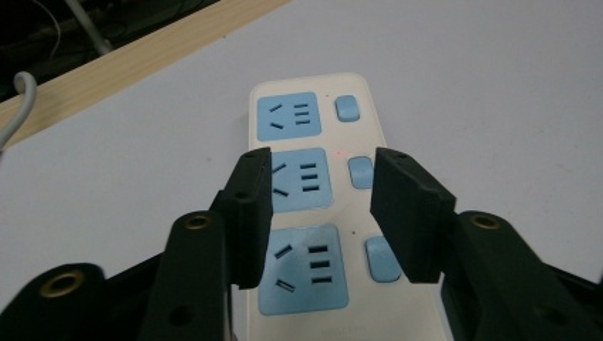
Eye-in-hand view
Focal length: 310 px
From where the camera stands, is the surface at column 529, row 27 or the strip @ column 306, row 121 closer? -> the strip @ column 306, row 121
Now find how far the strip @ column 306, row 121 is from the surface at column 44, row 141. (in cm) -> ~19.1 centimeters
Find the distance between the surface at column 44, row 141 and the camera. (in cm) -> ~21.7 centimeters
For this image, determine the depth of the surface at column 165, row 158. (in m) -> ~0.199 meters
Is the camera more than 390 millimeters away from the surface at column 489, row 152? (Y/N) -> N
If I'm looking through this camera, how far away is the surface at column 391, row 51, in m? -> ~0.240 meters
